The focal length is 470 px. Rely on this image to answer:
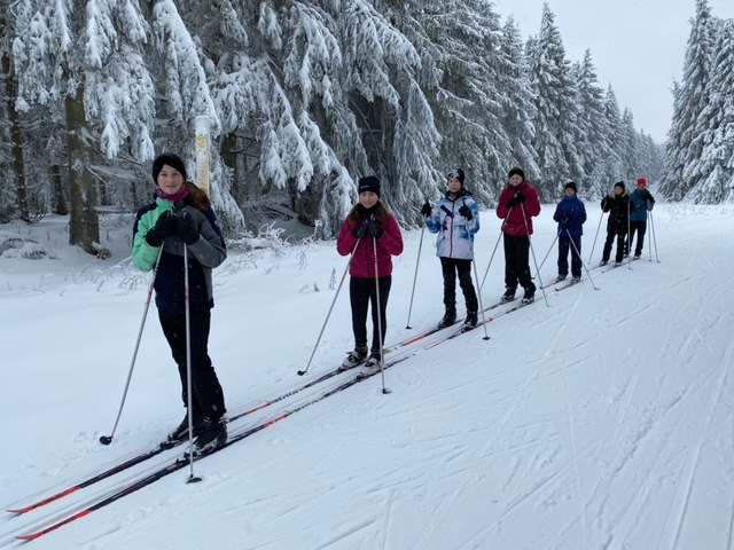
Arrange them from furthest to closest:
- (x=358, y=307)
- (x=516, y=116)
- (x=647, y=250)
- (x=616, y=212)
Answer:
(x=516, y=116) → (x=647, y=250) → (x=616, y=212) → (x=358, y=307)

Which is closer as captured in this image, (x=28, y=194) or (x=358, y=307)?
(x=358, y=307)

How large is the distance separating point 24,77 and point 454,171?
739 centimetres

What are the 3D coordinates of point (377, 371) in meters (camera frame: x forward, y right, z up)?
(4.95, 0.12, -1.03)

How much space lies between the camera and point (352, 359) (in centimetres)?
512

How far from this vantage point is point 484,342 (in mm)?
5852

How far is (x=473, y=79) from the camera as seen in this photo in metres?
20.6

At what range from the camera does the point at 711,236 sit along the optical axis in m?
15.9

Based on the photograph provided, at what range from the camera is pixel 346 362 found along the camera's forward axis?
5.09 m

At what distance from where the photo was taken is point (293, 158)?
10836 mm

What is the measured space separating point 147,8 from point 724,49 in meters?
35.2

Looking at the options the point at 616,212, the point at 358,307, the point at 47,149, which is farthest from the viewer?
the point at 47,149

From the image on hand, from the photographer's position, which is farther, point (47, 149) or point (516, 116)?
point (516, 116)

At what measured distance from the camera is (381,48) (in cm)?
1146

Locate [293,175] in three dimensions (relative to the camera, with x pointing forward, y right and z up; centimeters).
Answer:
(1098, -174, 233)

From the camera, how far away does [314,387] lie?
461 centimetres

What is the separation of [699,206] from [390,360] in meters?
32.0

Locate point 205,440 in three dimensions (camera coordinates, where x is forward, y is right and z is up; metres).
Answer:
(3.50, -1.21, -1.24)

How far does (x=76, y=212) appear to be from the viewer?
420 inches

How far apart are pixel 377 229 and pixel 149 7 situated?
317 inches

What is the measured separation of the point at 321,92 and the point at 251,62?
1875 millimetres

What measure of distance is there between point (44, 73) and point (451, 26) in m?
15.7

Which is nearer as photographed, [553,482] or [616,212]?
[553,482]
